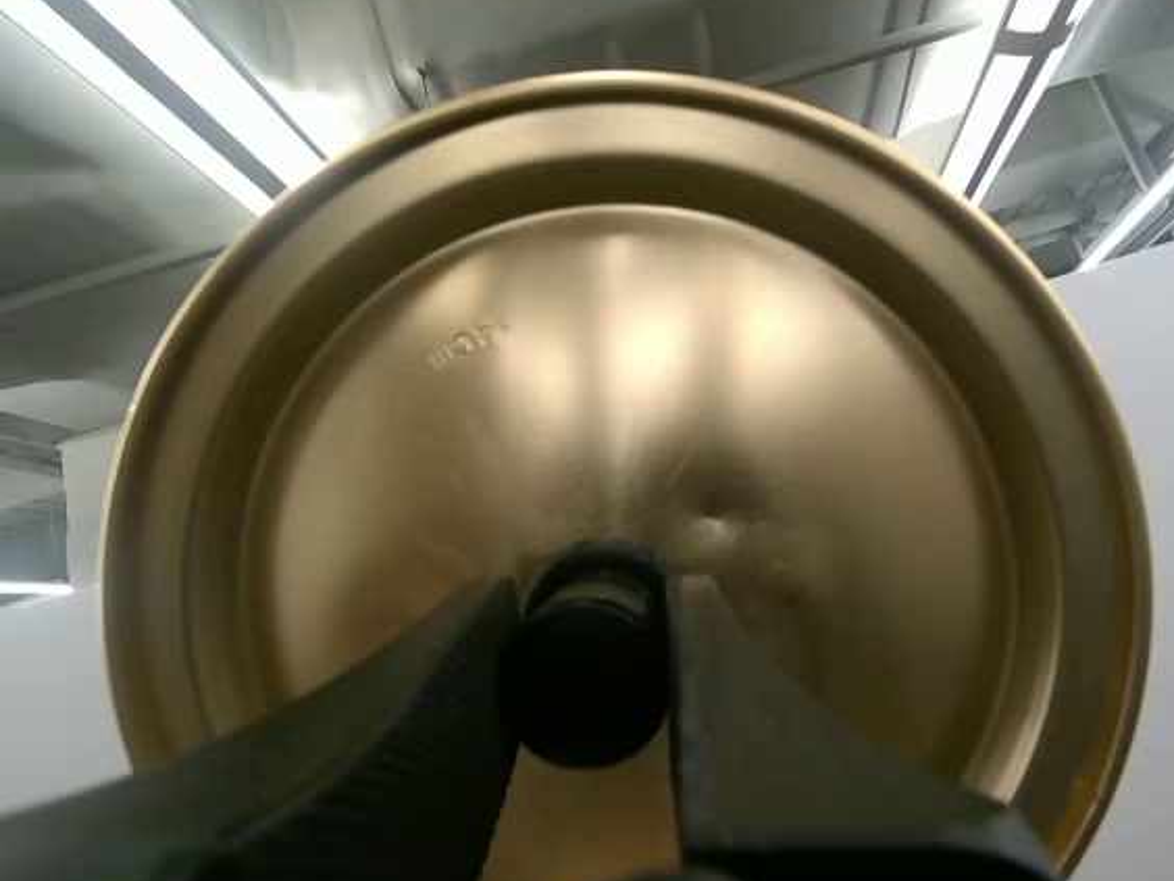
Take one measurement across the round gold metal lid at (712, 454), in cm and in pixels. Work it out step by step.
True size ≈ 18.2 cm
Edge pixels: (140, 391), (1137, 501)
Size in the image = √((1137 - 140)² + (501 - 391)²) = 1003 px
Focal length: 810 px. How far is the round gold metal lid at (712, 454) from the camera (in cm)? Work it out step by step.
Depth = focal length · true size / size in the image = 810 · 18.2 / 1003 = 14.7 cm
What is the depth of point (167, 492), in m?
0.15
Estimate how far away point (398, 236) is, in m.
0.15
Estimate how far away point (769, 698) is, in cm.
7.9
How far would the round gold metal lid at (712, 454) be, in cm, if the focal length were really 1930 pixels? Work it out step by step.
Depth = focal length · true size / size in the image = 1930 · 18.2 / 1003 = 35.0 cm
